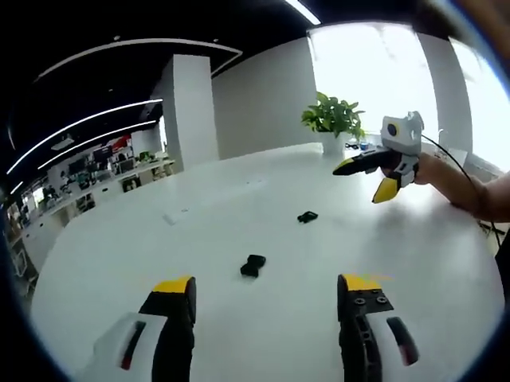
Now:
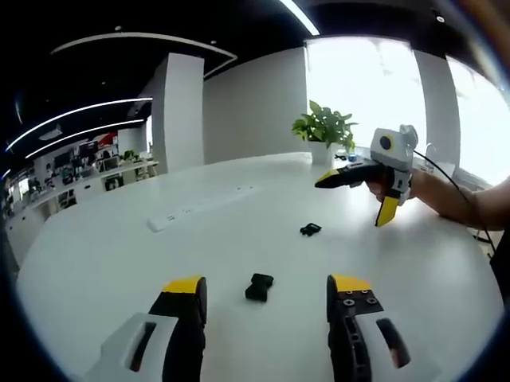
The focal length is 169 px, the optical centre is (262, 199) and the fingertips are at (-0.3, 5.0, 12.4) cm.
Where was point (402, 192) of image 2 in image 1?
[404, 174]
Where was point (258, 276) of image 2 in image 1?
[253, 257]
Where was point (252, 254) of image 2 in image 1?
[255, 241]
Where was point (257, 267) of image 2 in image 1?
[254, 250]
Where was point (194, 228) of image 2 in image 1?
[204, 218]
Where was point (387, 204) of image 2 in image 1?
[385, 185]
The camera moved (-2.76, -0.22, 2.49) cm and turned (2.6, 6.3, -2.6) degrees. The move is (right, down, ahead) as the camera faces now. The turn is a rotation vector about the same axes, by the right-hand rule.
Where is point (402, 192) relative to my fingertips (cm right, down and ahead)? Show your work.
Match in image 1: (404, 174)
Lens distortion: too large to triangulate
Depth ≈ 21.3 cm
Right of the camera ≈ 23.7 cm
Down from the camera ≈ -1.0 cm
Offset = (right, down, depth) − fingertips = (23.7, -1.0, 21.3) − (-0.3, 5.0, 12.4) = (24.0, -6.0, 8.9) cm
Between the fingers? no
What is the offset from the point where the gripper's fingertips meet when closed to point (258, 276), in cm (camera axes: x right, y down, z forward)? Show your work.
Match in image 1: (253, 257)
Lens distortion: small
Without the rotation = (253, 257) rotated by (-2.6, -6.3, 2.6) degrees = (231, 266)
Disparity in x = 231 − 258 = -27 px
Pixels from centre = 231 − 262 = -31 px
Depth = (focal length × move right − pixels from centre × move ahead) / disparity = (169 × (-2.76) − (-31) × 2.49) / (-27) = (-466.44 − (-77.19)) / (-27) = -389.25 / (-27) = 14.4 cm
Right of the camera ≈ -0.4 cm
Down from the camera ≈ 7.1 cm
Offset = (right, down, depth) − fingertips = (-0.4, 7.1, 14.4) − (-0.3, 5.0, 12.4) = (-0.1, 2.1, 2.0) cm
Between the fingers? no
